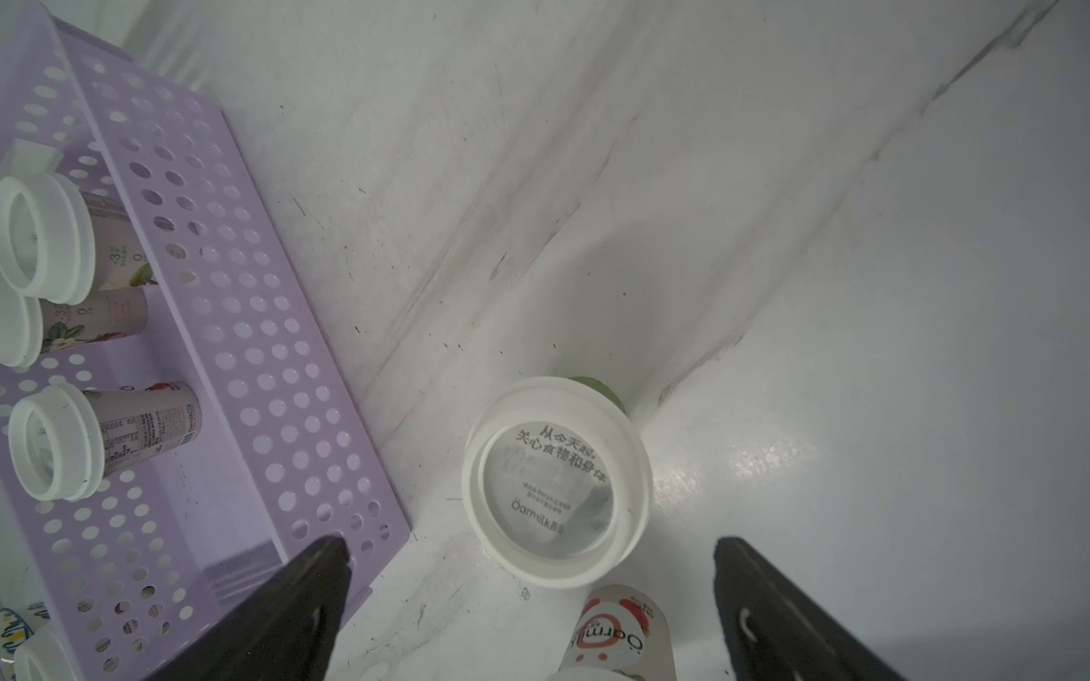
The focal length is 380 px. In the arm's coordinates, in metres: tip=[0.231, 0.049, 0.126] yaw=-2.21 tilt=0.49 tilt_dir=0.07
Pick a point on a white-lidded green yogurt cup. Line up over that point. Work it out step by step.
White-lidded green yogurt cup: at (554, 483)
Going straight down, the gripper lands at: (573, 478)
Error right in the picture ~ -0.007 m
Error up in the picture ~ -0.003 m
Picture right, in the arm's axes = (cos(yaw), sin(yaw)) = (cos(-2.21), sin(-2.21)) = (-0.597, -0.803)
Picture up, in the arm's axes = (-sin(yaw), cos(yaw)) = (0.803, -0.597)
Move = error right * picture right + error up * picture up = -0.007 * (-0.597, -0.803) + (-0.003) * (0.803, -0.597) = (0.002, 0.007) m
Goal = tip + move = (0.231, 0.049) + (0.002, 0.007) = (0.233, 0.056) m
Distance to move = sqrt(0.002**2 + 0.007**2) = 0.007 m
Lined up before the move (within 0.02 m)? 0.007 < 0.02, so yes
